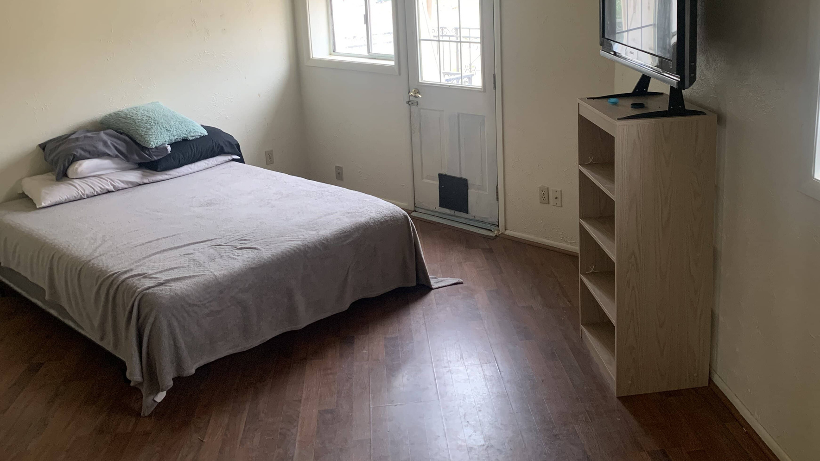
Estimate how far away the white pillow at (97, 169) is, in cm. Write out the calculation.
Opposite edges: (66, 175), (136, 163)
True span ~ 38.4 cm
Span in pixels = sqrt((136 - 66)**2 + (175 - 163)**2) = 71 px
Focal length ~ 710 px
Distance = focal length * true span / span in pixels = 710 * 38.4 / 71 = 384.0 cm
